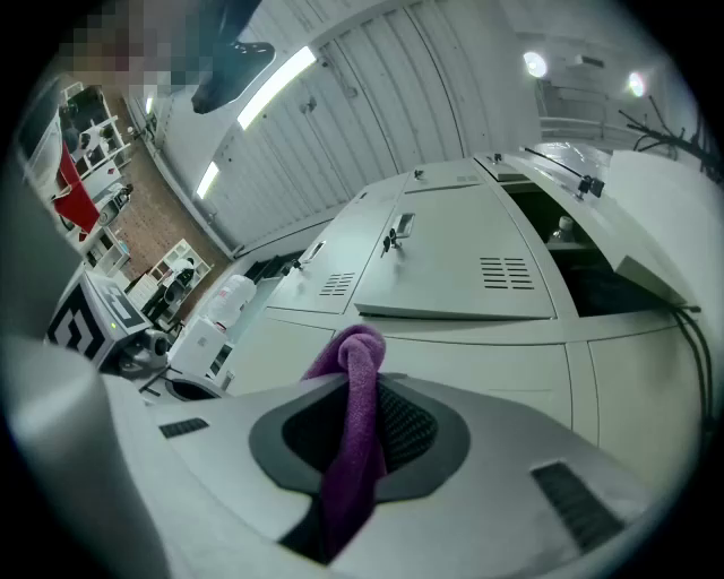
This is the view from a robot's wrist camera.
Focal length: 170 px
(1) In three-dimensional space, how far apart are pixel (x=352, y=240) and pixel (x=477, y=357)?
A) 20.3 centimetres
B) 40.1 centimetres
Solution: B
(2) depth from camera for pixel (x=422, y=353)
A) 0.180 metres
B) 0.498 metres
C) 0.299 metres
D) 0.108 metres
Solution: A
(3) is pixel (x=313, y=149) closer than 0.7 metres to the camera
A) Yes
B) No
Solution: B
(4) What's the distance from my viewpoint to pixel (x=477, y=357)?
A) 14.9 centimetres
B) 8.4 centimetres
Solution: A
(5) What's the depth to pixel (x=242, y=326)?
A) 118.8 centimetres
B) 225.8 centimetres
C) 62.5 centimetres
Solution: B
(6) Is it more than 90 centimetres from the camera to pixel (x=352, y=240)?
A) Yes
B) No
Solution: B
